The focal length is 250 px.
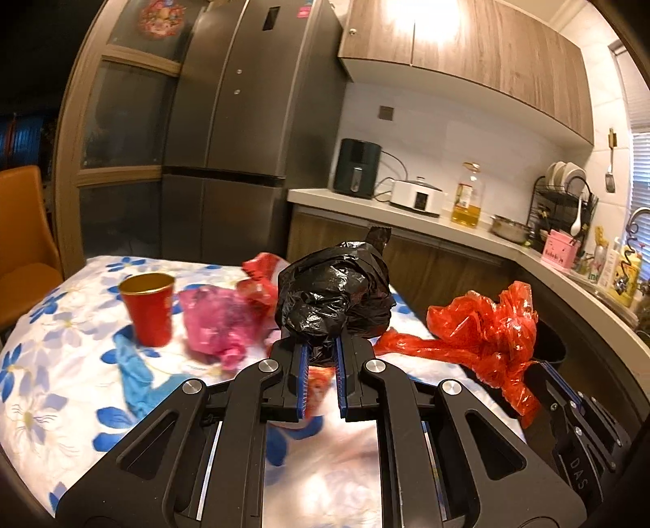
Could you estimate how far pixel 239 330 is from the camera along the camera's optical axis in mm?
293

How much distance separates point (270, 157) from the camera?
835mm

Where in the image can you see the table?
(61,325)

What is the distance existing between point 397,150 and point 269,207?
0.87m

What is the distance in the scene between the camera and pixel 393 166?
1.32 meters

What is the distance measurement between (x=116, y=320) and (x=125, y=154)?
1.05m

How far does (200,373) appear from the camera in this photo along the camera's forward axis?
0.798ft

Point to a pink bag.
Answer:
[219, 325]

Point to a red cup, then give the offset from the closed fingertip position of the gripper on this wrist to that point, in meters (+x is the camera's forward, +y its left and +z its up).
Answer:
[148,309], offset (0.103, 0.202, -0.024)

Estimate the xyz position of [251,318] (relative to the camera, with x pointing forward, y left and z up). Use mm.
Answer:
(317, 95, -80)

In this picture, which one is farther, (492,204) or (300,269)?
(492,204)

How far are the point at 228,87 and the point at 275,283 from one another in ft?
2.99

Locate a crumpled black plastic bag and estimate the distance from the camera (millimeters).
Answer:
(333,297), 103 millimeters

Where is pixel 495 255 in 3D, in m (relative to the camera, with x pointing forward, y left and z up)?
(0.804, -0.683, 0.014)

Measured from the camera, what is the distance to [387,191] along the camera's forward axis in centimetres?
123.3

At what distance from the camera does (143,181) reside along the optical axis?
972 mm

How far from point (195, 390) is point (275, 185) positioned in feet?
2.89

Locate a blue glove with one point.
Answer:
(134, 374)

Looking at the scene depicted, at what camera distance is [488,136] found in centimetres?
109.8

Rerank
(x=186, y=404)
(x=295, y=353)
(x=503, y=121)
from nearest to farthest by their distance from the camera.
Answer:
(x=186, y=404)
(x=295, y=353)
(x=503, y=121)

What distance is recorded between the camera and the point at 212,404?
0.212 ft

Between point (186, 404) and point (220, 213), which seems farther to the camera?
point (220, 213)

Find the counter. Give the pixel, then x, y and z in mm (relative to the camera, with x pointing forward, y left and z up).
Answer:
[406,215], at (866, -310, 158)
